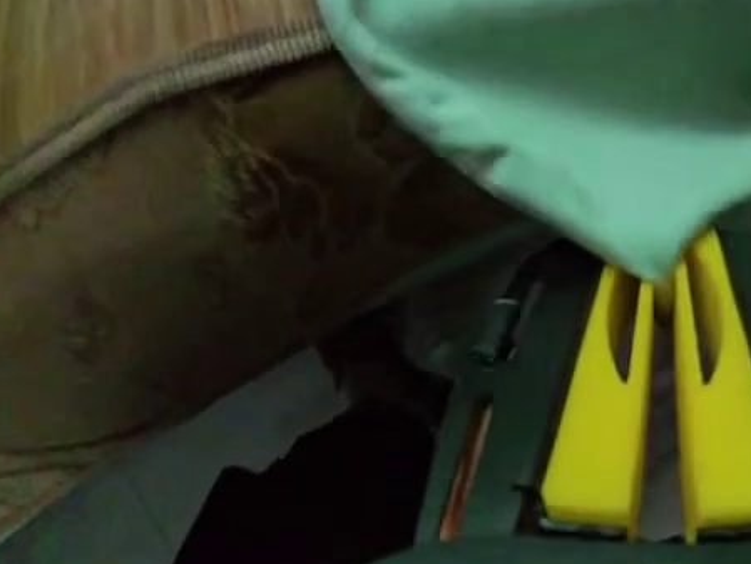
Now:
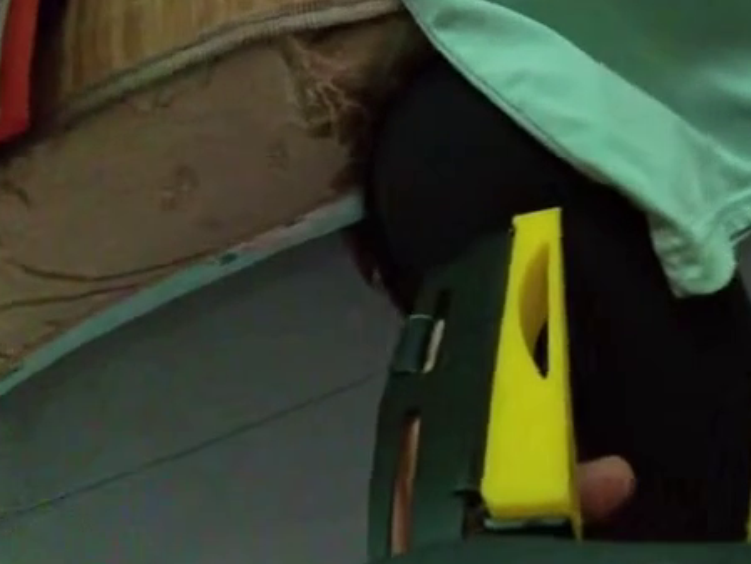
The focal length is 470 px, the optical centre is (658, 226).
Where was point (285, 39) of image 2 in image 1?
[200, 97]
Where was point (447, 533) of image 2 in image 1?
on the gripper
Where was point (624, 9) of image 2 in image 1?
[632, 16]
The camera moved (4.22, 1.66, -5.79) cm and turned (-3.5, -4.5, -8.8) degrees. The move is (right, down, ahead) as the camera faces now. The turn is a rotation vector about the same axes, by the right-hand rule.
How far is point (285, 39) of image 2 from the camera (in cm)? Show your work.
Same point in image 1: (200, 97)
Lens distortion: too large to triangulate
Estimated depth ≈ 16.9 cm
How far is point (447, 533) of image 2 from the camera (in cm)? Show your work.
Same point in image 1: it moves with the camera, so can't triangulate
Estimated depth ≈ 5.5 cm
